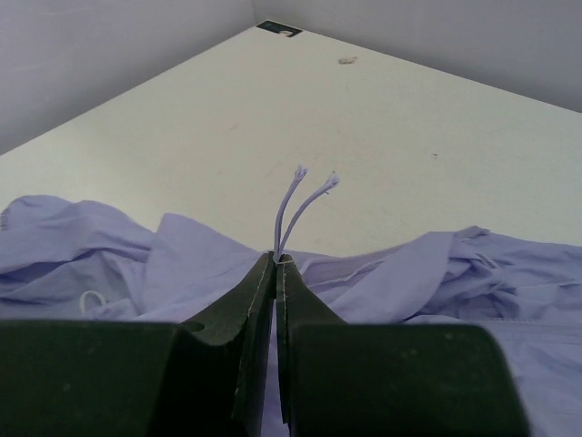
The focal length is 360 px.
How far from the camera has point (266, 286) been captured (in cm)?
10.8

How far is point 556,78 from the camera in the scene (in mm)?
430

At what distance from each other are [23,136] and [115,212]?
348 millimetres

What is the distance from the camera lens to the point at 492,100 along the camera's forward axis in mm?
464

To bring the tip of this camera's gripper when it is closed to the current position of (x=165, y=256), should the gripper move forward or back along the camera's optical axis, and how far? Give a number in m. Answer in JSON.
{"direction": "forward", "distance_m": 0.135}

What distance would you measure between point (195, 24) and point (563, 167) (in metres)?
0.65

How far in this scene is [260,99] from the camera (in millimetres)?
546

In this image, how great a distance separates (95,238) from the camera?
12.97 inches

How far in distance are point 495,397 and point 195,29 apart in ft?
2.60

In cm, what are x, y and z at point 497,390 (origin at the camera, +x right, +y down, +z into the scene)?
(1.8, 1.5, 3.1)

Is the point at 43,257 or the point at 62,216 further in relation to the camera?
the point at 62,216

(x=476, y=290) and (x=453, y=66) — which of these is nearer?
(x=476, y=290)

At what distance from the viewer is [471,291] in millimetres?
265

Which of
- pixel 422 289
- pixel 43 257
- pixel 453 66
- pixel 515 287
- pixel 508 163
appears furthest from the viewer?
pixel 453 66

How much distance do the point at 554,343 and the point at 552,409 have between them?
0.143 feet

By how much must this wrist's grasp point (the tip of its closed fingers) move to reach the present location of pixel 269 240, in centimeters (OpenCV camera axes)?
(-1.6, 0.1, 21.7)

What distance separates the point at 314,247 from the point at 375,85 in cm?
30.5

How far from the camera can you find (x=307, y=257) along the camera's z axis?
0.32 metres

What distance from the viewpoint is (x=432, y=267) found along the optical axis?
0.25 meters

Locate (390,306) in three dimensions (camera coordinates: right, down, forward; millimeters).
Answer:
(69, 57, 246)

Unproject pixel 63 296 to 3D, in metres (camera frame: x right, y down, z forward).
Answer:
(-0.217, 0.069, 0.335)

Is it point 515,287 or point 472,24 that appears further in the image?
point 472,24

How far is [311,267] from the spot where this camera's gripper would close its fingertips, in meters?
0.16

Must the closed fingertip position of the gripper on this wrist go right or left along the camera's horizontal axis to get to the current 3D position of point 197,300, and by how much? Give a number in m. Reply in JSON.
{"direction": "left", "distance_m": 0.060}

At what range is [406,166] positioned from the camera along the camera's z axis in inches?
16.05

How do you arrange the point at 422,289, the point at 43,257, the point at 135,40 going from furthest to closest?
the point at 135,40 > the point at 43,257 > the point at 422,289

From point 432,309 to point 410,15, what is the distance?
1.485 feet
